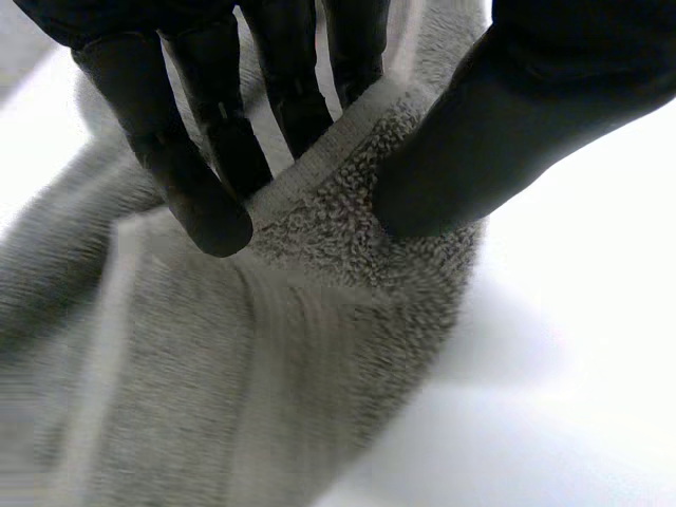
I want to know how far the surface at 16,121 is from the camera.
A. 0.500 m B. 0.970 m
A.
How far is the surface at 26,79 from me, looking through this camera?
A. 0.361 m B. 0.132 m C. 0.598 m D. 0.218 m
C.
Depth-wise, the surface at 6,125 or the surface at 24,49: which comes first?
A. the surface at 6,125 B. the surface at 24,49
A.
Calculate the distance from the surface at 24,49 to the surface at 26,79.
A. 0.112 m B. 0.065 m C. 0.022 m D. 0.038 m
B.
